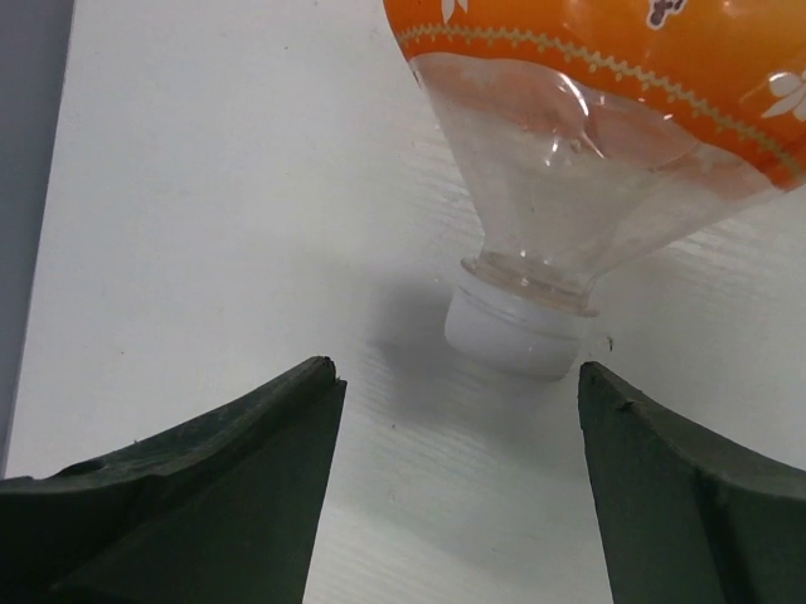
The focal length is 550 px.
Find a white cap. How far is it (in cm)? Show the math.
Position in the image: (519, 336)
Edge pixels: (449, 307), (575, 356)
Size in pixels = √((575 - 449)² + (356 - 307)²) = 135 px
Physical size ≈ 2.9 cm
Depth = focal length × physical size / size in pixels = 550 × 2.9 / 135 = 11.8 cm
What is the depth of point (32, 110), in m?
0.192
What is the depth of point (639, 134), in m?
0.086
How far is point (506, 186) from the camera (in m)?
0.109
